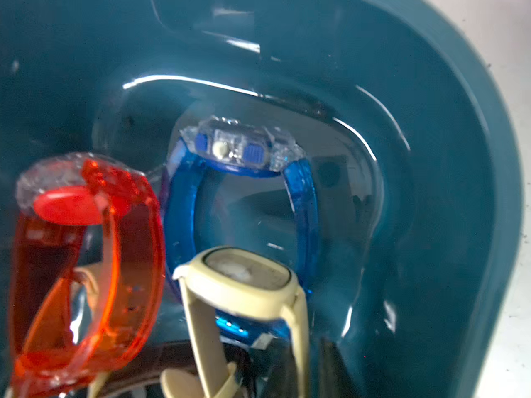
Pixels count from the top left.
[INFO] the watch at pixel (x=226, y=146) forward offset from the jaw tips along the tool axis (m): 0.023
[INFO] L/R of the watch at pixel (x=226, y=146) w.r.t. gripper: left
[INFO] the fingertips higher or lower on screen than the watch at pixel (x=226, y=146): lower
